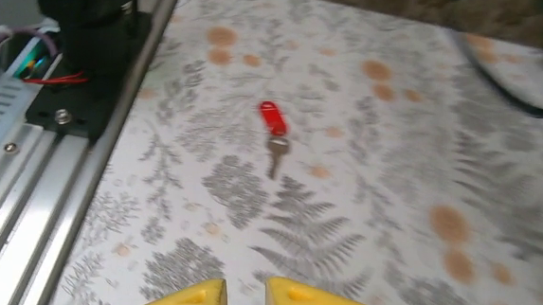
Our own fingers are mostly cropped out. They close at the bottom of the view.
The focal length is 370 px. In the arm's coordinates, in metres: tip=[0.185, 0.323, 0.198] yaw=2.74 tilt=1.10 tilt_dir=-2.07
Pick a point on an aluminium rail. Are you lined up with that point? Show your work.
Aluminium rail: pixel (22, 183)
Where the gripper would land if lowered straight down: below the picture
Offset right in the picture ≈ -0.149 m
Offset up in the picture ≈ 0.140 m
Picture right, in the arm's axes = (cos(yaw), sin(yaw)) = (cos(2.74), sin(2.74)) = (-0.920, 0.391)
Picture up, in the arm's axes = (-sin(yaw), cos(yaw)) = (-0.391, -0.920)
Move = offset right × picture right + offset up × picture up = -0.149 × (-0.920, 0.391) + 0.140 × (-0.391, -0.920) = (0.082, -0.187) m
Target = tip + move = (0.185, 0.323) + (0.082, -0.187) = (0.267, 0.136) m
Length of the move = √(0.082² + (-0.187)²) = 0.204 m
Lined up (within 0.02 m)? 0.204 ≥ 0.02, so no
